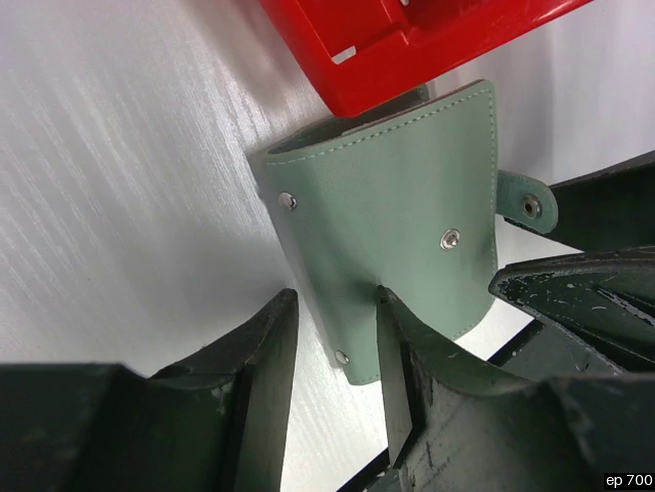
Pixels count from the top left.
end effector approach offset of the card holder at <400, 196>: 1.9 centimetres.
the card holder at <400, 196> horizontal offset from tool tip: Right by 2.2 centimetres.
